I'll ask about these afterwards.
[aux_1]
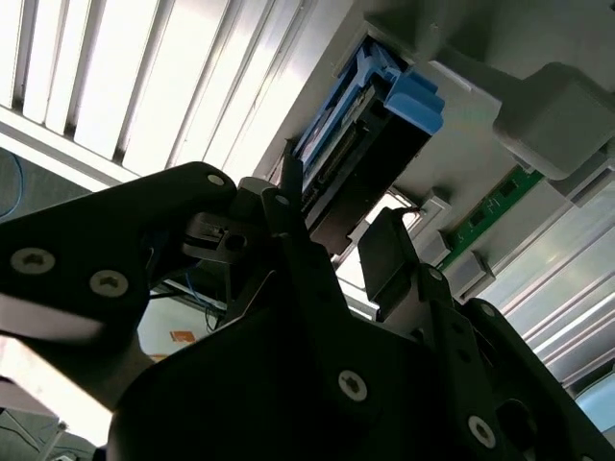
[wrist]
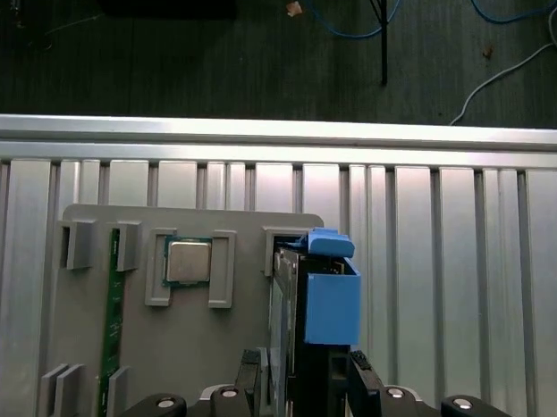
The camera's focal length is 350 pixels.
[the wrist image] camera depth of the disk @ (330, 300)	12.9 centimeters
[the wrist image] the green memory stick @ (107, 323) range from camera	24.4 centimeters
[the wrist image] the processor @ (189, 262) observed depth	26.5 centimeters
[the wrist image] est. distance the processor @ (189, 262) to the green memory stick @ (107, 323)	6.8 centimeters
